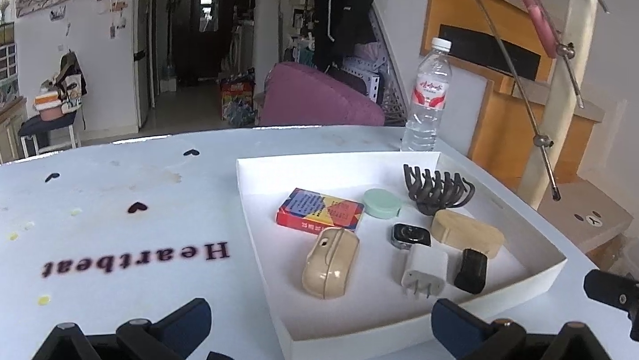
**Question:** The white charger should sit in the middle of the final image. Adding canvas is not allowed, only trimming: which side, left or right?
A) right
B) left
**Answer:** B

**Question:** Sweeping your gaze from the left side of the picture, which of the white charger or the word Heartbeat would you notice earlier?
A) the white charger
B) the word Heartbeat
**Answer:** B

